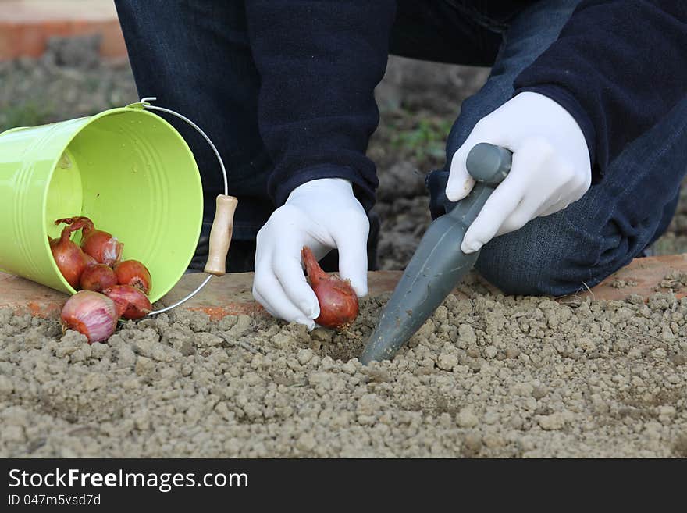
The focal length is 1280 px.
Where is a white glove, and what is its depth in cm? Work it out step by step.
Location: (530, 170)
Edges: (461, 248), (566, 111)
Size in the image = √((566 − 461)² + (248 − 111)²) = 173 px
Physical size ≈ 12.0 cm
Distance = focal length × physical size ÷ size in the image = 1280 × 12.0 ÷ 173 = 88.8 cm
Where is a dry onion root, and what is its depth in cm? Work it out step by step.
Location: (330, 294)
Edges: (304, 247), (348, 325)
Size in the image = √((348 − 304)² + (325 − 247)²) = 90 px
Physical size ≈ 6.6 cm
Distance = focal length × physical size ÷ size in the image = 1280 × 6.6 ÷ 90 = 93.9 cm
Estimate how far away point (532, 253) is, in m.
1.023
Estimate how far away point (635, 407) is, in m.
0.855
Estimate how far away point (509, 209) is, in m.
0.877
